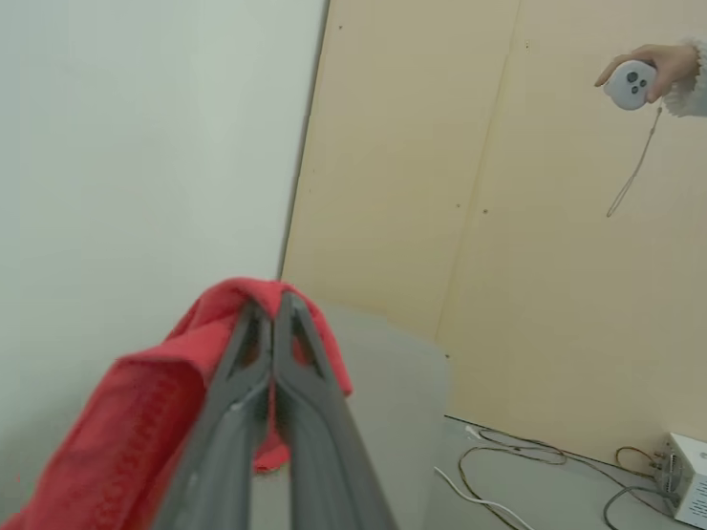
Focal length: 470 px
lens-to-point (626, 181) distance ... 1.4 metres.
lens-to-white box at (699, 480) distance ... 1.3 metres.
lens-to-point (417, 24) distance ... 1.5 metres.
lens-to-point (300, 241) distance ... 1.6 metres.
